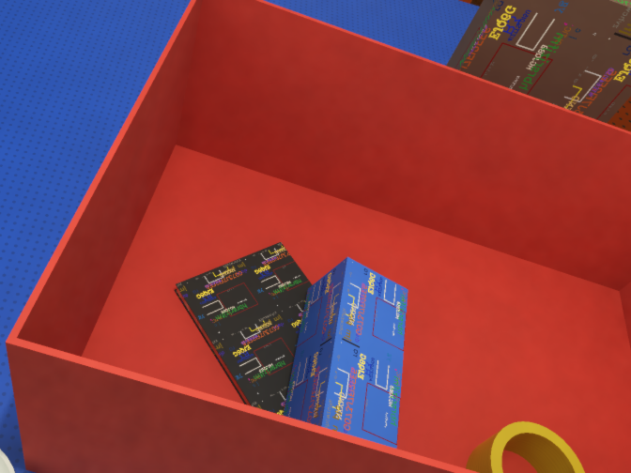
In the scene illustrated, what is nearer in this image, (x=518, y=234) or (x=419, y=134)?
(x=419, y=134)

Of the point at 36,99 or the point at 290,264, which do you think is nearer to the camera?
the point at 290,264

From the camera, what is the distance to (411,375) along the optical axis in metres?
0.658

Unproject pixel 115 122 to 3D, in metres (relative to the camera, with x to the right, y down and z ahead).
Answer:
(-0.239, -0.136, 0.749)

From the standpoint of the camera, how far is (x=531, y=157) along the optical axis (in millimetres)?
689

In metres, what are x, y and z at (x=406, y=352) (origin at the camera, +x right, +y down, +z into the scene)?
(0.095, 0.122, 0.674)

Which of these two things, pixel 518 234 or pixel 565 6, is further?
pixel 518 234

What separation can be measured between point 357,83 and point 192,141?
0.214 meters

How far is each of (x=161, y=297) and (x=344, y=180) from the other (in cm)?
26.2

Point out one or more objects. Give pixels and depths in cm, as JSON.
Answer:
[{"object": "box", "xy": [350, 355], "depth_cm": 55.2}]

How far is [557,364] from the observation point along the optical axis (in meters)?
0.727

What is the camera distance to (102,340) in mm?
579

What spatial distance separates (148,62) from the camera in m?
0.830

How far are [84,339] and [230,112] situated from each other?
295mm

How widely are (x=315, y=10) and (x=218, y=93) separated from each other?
16.18 inches

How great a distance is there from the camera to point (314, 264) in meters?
0.707

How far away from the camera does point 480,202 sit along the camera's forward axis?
0.750 meters

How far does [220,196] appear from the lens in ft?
2.379
